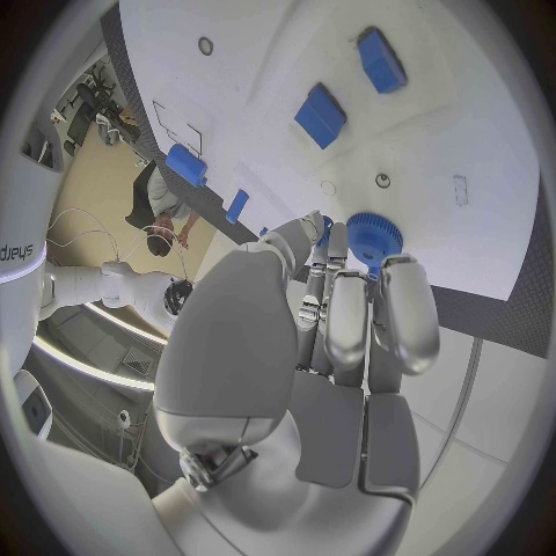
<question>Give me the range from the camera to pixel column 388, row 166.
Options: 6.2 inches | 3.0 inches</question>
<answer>3.0 inches</answer>
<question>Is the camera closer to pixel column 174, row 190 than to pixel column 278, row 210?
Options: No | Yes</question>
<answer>No</answer>
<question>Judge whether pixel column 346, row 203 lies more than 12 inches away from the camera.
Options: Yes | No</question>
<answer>No</answer>
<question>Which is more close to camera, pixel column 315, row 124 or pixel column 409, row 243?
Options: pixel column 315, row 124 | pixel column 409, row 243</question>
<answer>pixel column 315, row 124</answer>
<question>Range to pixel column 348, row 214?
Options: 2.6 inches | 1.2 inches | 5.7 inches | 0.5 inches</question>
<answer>5.7 inches</answer>
